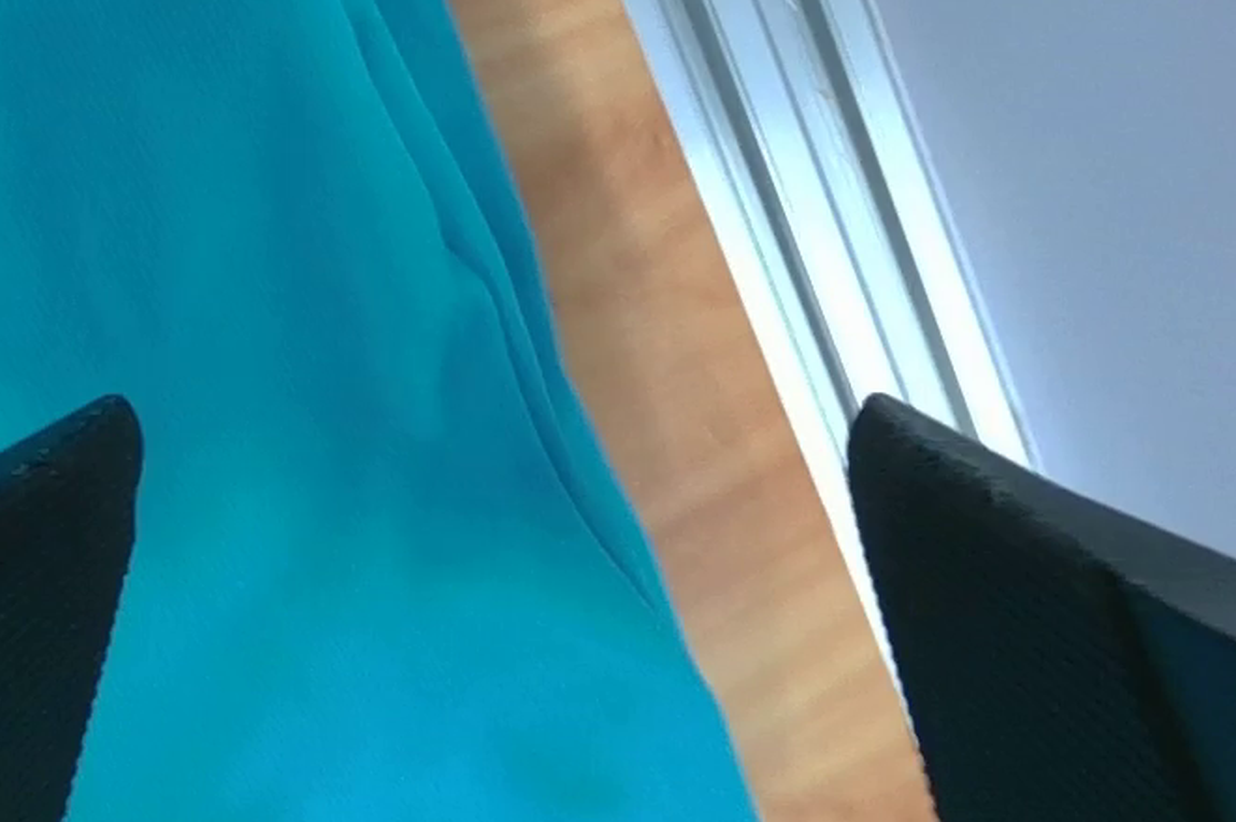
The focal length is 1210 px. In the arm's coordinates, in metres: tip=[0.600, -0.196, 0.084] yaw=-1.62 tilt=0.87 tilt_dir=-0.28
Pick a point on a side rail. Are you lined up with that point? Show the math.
Side rail: pixel (728, 77)
Going straight down, the gripper lands at: (421, 361)
Error right in the picture ≈ 0.055 m
Error up in the picture ≈ 0.048 m
Picture right, in the arm's axes = (cos(yaw), sin(yaw)) = (cos(-1.62), sin(-1.62)) = (-0.049, -0.999)
Picture up, in the arm's axes = (-sin(yaw), cos(yaw)) = (0.999, -0.049)
Move = error right × picture right + error up × picture up = 0.055 × (-0.049, -0.999) + 0.048 × (0.999, -0.049) = (0.045, -0.057) m
New position = tip + move = (0.600, -0.196) + (0.045, -0.057) = (0.645, -0.253) m
Length of the move = √(0.045² + (-0.057)²) = 0.073 m
Lined up (within 0.02 m)? 0.073 ≥ 0.02, so no
